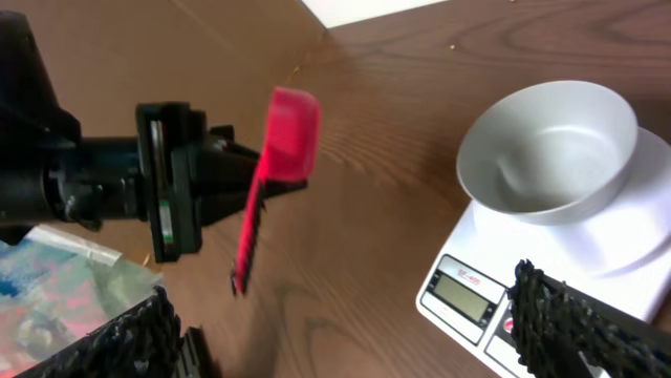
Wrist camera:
Quick one: lateral offset from the jaws to the white scale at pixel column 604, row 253? Tell me briefly. 18.7 cm right, more or less.
How far away along the pointing direction is the white scale from the gripper fingertips? Tell me briefly. 12.2 cm forward.
